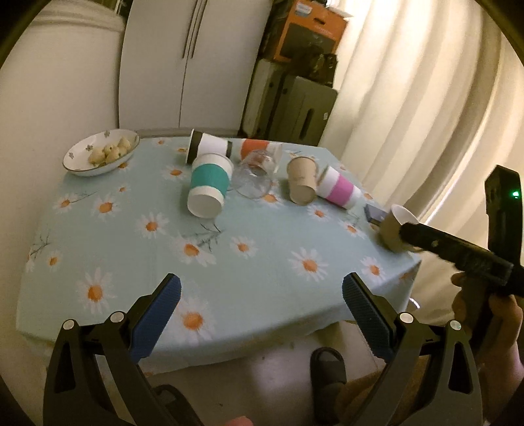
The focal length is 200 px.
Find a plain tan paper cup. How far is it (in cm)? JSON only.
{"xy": [303, 169], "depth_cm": 39.0}
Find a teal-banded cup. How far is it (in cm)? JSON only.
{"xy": [212, 169], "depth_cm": 30.1}
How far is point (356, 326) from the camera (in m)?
0.657
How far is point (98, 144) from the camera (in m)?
0.364
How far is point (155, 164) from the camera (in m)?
0.381
